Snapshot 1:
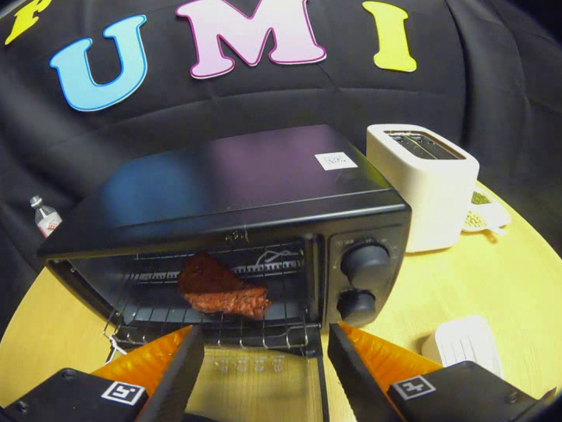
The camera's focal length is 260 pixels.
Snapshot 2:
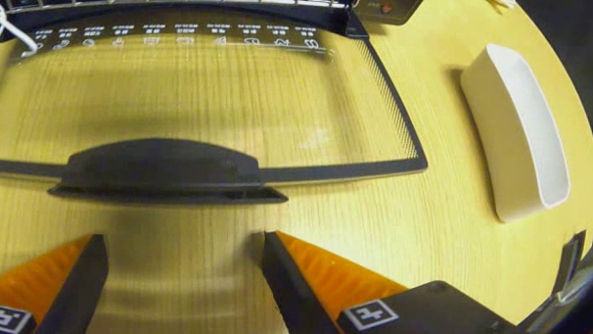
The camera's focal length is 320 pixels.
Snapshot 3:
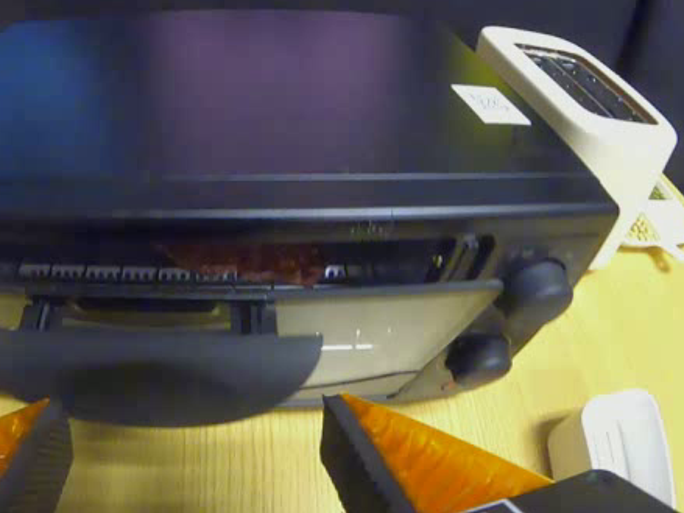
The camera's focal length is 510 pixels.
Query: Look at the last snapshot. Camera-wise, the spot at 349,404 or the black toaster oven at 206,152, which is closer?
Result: spot at 349,404
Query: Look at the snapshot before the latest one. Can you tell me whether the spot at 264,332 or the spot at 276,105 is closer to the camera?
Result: spot at 264,332
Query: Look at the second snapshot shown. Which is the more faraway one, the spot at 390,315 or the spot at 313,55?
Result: spot at 313,55
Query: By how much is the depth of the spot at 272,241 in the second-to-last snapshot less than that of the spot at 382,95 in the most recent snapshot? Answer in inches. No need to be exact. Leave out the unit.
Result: 3
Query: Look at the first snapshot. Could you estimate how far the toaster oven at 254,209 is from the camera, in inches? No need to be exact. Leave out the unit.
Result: 7
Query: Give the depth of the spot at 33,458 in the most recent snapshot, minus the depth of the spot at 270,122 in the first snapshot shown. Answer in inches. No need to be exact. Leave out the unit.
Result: -21
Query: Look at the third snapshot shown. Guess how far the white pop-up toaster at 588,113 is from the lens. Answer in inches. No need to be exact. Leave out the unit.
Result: 14
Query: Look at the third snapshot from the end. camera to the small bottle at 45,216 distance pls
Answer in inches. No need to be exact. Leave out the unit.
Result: 15
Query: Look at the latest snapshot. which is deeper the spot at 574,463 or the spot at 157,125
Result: spot at 574,463
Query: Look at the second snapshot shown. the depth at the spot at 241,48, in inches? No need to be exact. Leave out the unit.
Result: 8
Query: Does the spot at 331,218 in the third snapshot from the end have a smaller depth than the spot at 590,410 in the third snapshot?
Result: Yep
